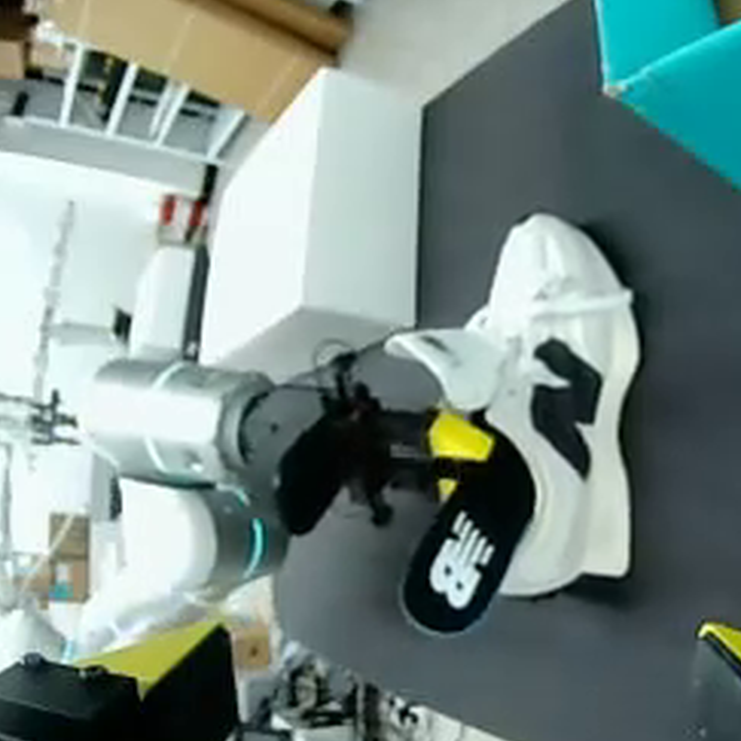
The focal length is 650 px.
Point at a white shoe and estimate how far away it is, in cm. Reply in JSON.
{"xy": [547, 358], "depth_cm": 43.9}
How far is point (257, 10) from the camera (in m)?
2.887
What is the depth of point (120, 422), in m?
0.499
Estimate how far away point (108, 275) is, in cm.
425.7
